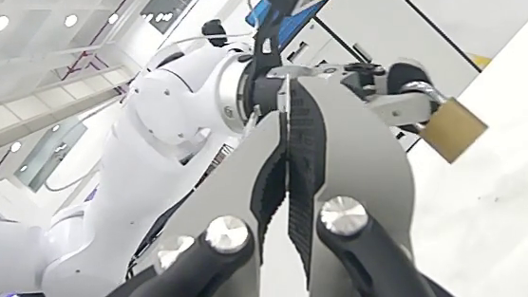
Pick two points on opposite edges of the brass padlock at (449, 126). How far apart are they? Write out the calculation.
True size ≈ 3.6 cm
Edges: (434, 112), (469, 146)
Size in pixels = √((469 − 434)² + (146 − 112)²) = 49 px
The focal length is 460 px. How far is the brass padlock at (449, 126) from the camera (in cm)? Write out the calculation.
Depth = focal length × true size / size in pixels = 460 × 3.6 / 49 = 33.8 cm
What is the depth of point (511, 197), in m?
0.39
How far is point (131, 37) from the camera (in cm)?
805.0
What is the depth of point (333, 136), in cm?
11.6
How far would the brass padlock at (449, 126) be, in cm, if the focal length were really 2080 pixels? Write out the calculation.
Depth = focal length × true size / size in pixels = 2080 × 3.6 / 49 = 152.8 cm
